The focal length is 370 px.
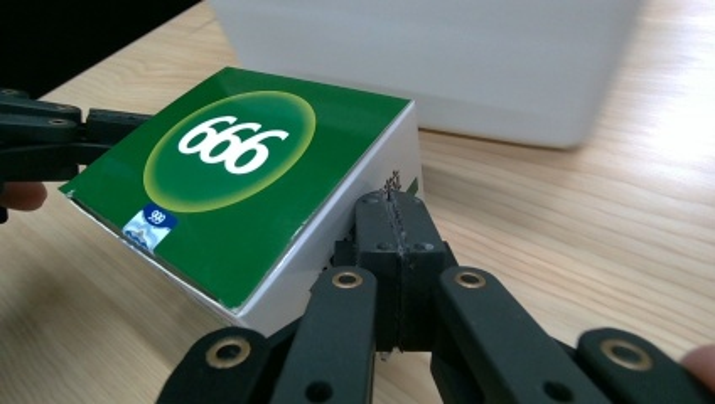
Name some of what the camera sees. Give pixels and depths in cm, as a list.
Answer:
- green box [228,184]: 11.1 cm

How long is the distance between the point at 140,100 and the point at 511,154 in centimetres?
30.6

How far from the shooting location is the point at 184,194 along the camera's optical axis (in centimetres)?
11.0

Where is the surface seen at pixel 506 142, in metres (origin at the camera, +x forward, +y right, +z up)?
(0.193, 0.079, 0.031)

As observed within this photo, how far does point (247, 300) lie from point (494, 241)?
0.117 meters

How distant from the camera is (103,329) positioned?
0.553 ft

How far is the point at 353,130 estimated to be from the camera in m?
0.100

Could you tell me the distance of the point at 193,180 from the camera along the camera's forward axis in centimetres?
10.9

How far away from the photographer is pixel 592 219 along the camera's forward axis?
154 millimetres

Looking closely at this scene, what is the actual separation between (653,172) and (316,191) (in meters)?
0.161

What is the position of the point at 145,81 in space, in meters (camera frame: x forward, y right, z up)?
(0.344, -0.199, 0.114)

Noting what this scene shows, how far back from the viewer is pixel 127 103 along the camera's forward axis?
32.2 centimetres

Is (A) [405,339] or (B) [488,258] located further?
(B) [488,258]

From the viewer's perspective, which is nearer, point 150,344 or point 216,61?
point 150,344

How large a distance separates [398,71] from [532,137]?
0.073 m

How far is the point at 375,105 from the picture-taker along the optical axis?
110 millimetres

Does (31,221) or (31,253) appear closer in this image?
(31,253)

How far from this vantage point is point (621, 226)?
0.489ft
